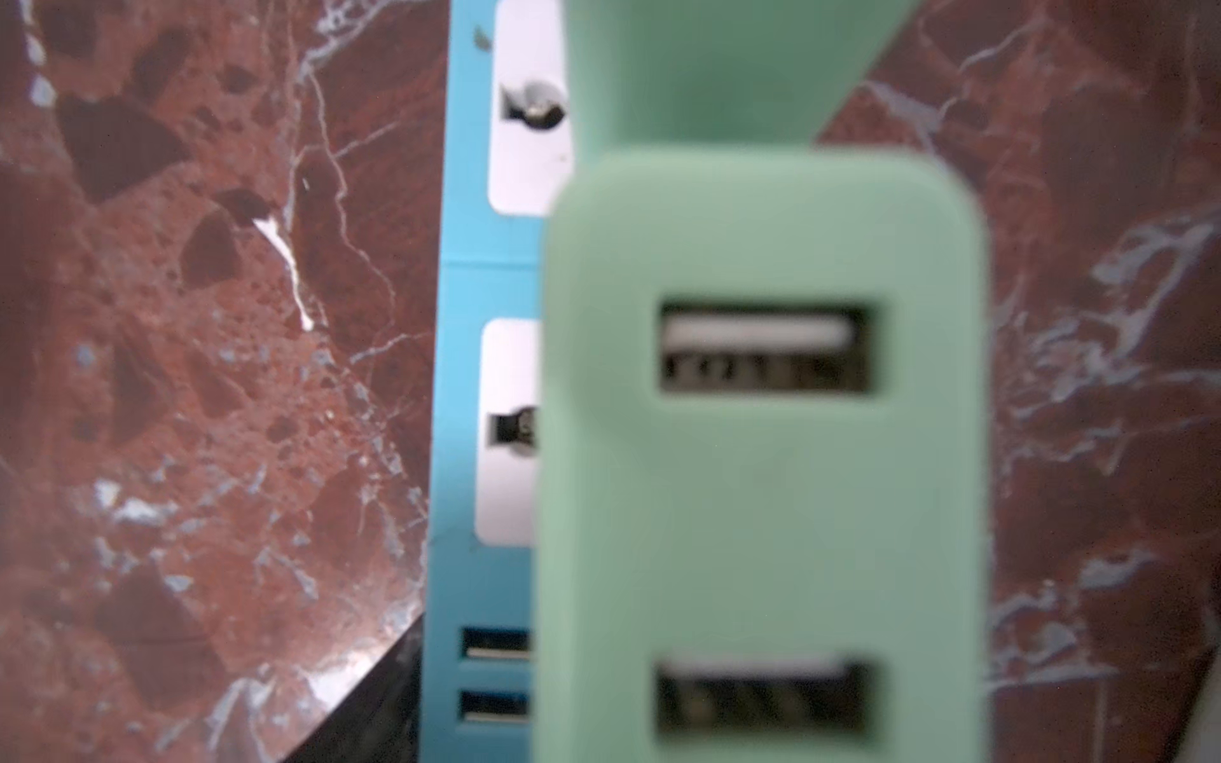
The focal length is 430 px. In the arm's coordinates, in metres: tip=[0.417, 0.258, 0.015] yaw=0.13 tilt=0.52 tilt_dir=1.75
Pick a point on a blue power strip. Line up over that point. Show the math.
Blue power strip: pixel (463, 291)
Spot straight below the gripper: (589, 620)
Offset right in the picture ≈ -0.019 m
Offset up in the picture ≈ 0.063 m
Picture right, in the arm's axes = (cos(yaw), sin(yaw)) = (cos(0.13), sin(0.13)) = (0.992, 0.130)
Picture up, in the arm's axes = (-sin(yaw), cos(yaw)) = (-0.130, 0.992)
Move = offset right × picture right + offset up × picture up = -0.019 × (0.992, 0.130) + 0.063 × (-0.130, 0.992) = (-0.027, 0.060) m
New position = tip + move = (0.417, 0.258) + (-0.027, 0.060) = (0.390, 0.318) m
Length of the move = √((-0.027)² + 0.060²) = 0.066 m
Already lined up (within 0.02 m)? 0.066 ≥ 0.02, so no
